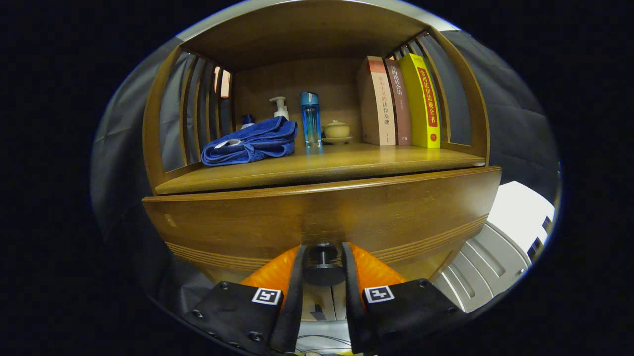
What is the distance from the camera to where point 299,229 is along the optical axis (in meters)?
0.147

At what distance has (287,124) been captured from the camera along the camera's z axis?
32.6 cm

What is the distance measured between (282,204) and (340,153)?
0.519 feet

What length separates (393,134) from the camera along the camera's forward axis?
331 mm

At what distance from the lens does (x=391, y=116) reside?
0.316 m

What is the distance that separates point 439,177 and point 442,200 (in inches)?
1.34

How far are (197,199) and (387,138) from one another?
37.2 centimetres

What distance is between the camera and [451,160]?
0.528 feet

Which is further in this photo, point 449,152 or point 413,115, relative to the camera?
point 413,115

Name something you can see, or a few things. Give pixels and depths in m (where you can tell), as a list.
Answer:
- white pump bottle (280,107): 0.422 m
- saucer (338,140): 0.422 m
- folded blue towel (252,143): 0.241 m
- blue glass bottle (310,119)
- countertop (346,165): 0.161 m
- dark round knob (323,268)

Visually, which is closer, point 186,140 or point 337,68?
point 186,140

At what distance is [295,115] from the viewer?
18.11 inches

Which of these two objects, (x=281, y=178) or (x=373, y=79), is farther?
(x=373, y=79)

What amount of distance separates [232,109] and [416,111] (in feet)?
1.767

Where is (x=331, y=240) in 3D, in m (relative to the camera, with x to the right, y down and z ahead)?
(0.010, 0.063, 0.152)

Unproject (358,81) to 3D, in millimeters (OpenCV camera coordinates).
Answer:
(114, -363, 388)

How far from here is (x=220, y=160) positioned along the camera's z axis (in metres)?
0.260

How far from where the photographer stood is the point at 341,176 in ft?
0.519
